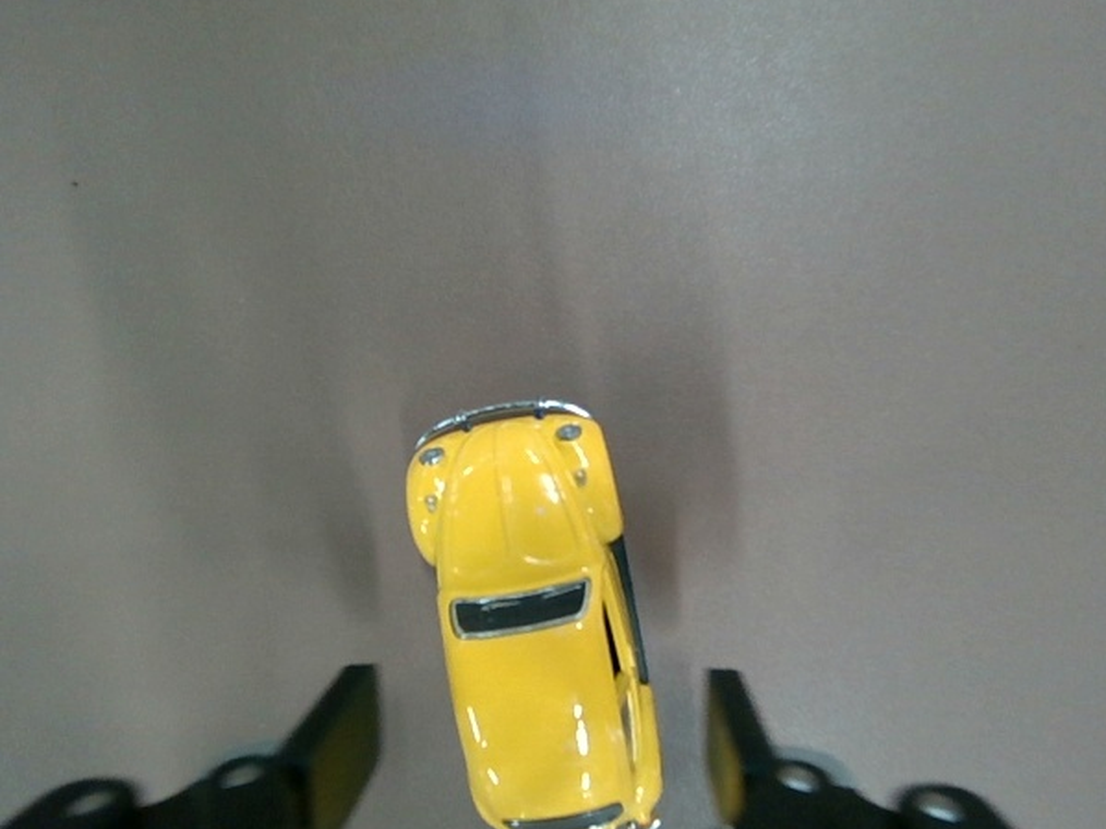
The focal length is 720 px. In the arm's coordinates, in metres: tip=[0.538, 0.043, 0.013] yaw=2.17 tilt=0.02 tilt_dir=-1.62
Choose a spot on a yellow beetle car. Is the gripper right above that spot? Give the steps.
Yellow beetle car: pixel (534, 628)
Where the gripper would land: (548, 696)
Gap right in the picture ≈ -0.001 m
Gap up in the picture ≈ 0.022 m
Picture right, in the arm's axes = (cos(yaw), sin(yaw)) = (cos(2.17), sin(2.17)) = (-0.564, 0.826)
Picture up, in the arm's axes = (-sin(yaw), cos(yaw)) = (-0.826, -0.564)
Move = gap right × picture right + gap up × picture up = -0.001 × (-0.564, 0.826) + 0.022 × (-0.826, -0.564) = (-0.018, -0.013) m
Goal = tip + move = (0.538, 0.043) + (-0.018, -0.013) = (0.520, 0.030) m
Distance to move = √((-0.018)² + (-0.013)²) = 0.022 m
Lined up (within 0.02 m)? 0.022 ≥ 0.02, so no
